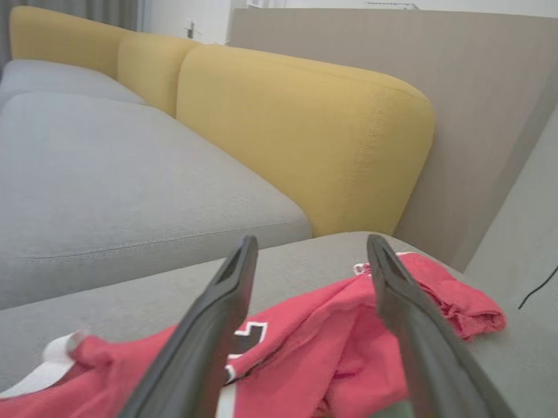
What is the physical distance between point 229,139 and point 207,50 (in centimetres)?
47.1

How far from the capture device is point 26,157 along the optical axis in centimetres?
57.8

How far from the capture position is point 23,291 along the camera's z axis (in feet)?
1.189

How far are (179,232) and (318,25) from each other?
3.302ft

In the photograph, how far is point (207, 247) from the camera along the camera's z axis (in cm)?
49.8

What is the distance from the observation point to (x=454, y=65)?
2.304 feet

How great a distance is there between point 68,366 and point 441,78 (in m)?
0.916

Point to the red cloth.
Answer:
(316, 342)

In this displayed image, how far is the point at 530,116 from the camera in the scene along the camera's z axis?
1.925ft

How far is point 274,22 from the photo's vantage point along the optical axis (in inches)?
50.93

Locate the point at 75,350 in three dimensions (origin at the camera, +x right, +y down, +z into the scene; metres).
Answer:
(-0.146, 0.102, 0.210)

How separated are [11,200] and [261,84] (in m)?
0.656

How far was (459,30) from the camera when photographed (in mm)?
689

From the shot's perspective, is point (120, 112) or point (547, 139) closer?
point (547, 139)

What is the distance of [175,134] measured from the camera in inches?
36.90

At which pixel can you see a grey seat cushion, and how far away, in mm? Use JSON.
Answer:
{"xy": [113, 174], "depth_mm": 557}

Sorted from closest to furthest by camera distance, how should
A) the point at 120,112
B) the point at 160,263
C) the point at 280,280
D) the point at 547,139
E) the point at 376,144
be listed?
1. the point at 280,280
2. the point at 160,263
3. the point at 376,144
4. the point at 547,139
5. the point at 120,112

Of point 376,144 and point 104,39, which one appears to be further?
point 104,39

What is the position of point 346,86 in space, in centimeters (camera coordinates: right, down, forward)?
(15.4, -28.3, 65.0)
